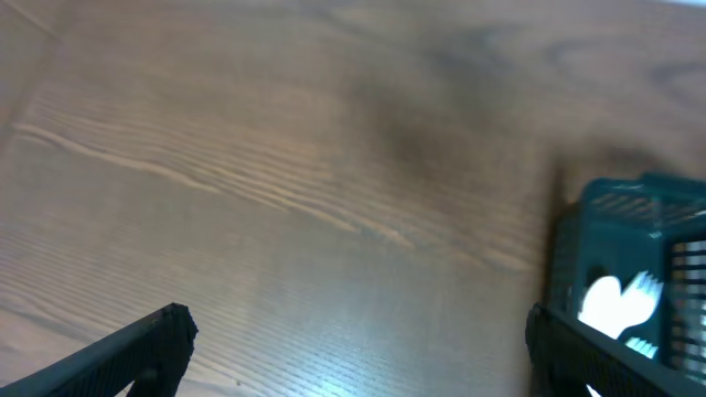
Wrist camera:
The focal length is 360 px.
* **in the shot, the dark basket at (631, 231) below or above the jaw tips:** Above.
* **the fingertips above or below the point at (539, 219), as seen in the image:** Below.
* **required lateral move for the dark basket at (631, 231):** Right.
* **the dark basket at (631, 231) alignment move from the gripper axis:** Right by 11 in / down by 4 in.
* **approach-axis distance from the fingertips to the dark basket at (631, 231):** 9 in.
